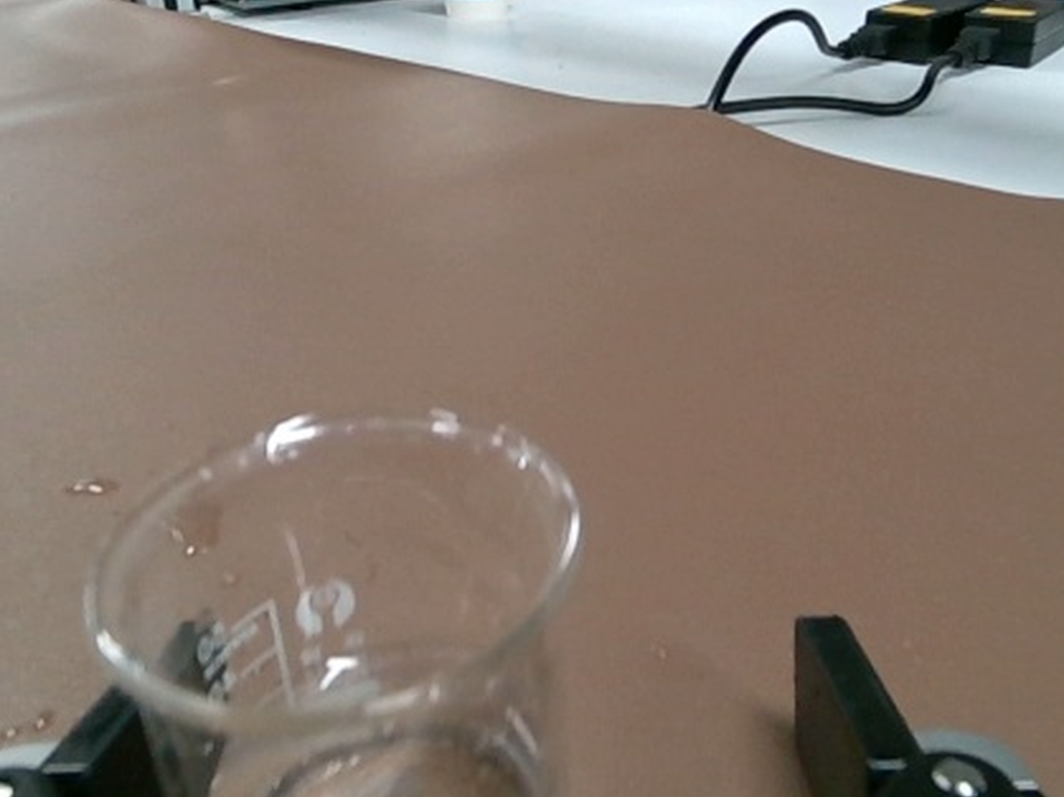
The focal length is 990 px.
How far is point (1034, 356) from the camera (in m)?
0.259
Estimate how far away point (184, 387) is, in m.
0.256
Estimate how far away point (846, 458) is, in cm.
22.1
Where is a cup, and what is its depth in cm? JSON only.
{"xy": [318, 612], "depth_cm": 18.1}
